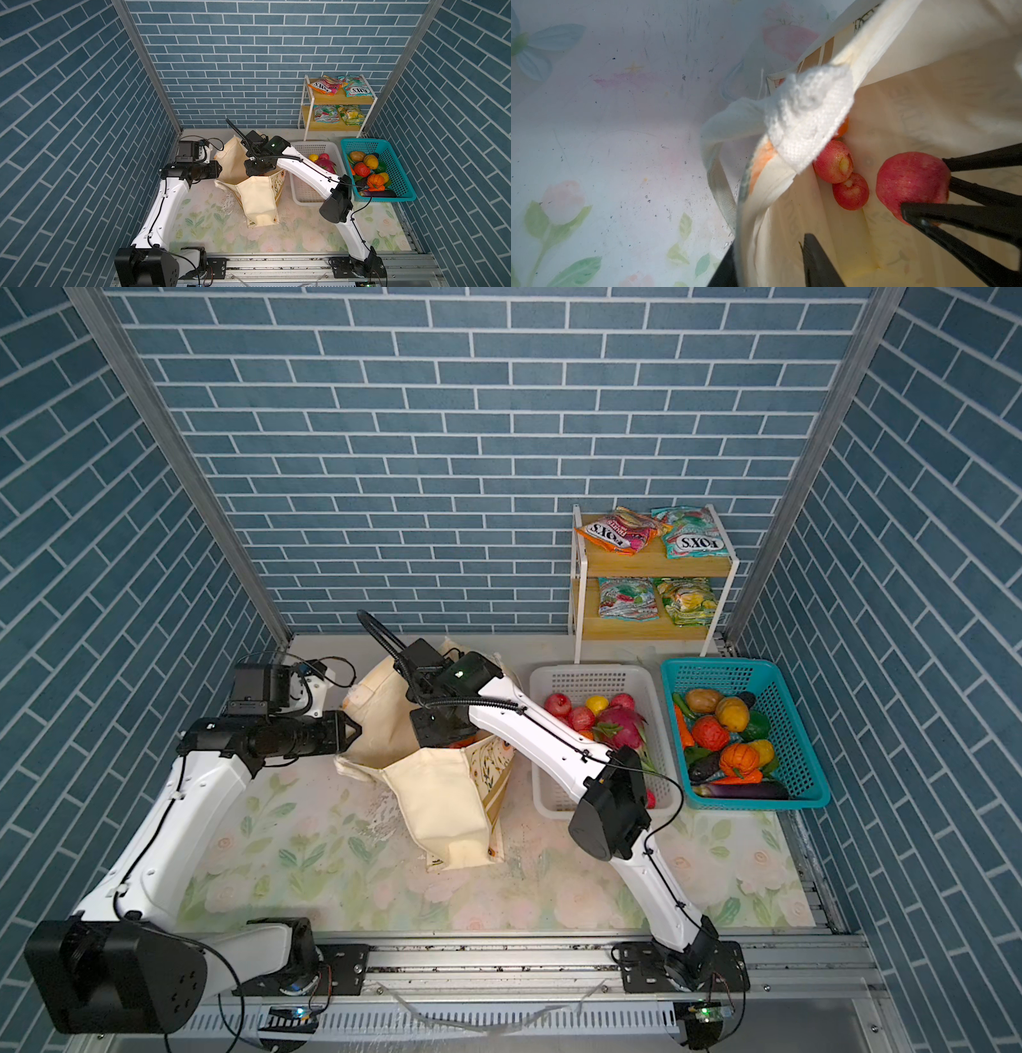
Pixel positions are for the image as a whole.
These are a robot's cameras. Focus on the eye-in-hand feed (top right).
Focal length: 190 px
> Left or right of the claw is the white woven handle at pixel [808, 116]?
Right, no doubt.
